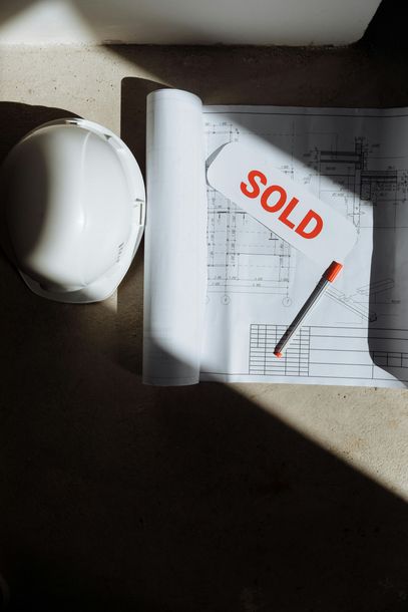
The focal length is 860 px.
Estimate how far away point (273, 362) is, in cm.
119.6
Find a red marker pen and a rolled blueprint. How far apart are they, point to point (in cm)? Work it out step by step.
Red marker pen: pixel (308, 306), depth ≈ 119.3 cm
Rolled blueprint: pixel (173, 238), depth ≈ 114.7 cm
Offset in the image plane ≈ 20.5 cm
Depth offset = 119.3 - 114.7 = 4.6 cm
Straight-line distance = √(offset in the image plane² + depth offset²) = √(20.5² + 4.6²) = 21.0 cm
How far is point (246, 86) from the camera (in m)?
1.193
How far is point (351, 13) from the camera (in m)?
1.114
